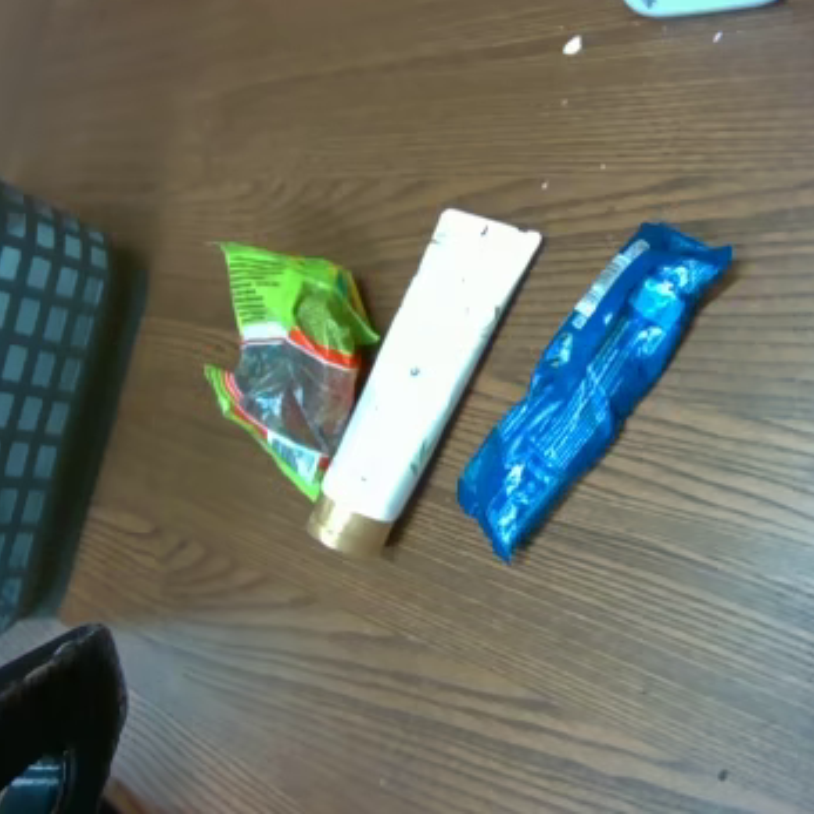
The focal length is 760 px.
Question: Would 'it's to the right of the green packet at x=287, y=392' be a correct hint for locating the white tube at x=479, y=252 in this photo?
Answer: yes

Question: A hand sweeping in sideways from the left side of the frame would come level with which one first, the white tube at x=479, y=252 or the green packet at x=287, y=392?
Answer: the green packet

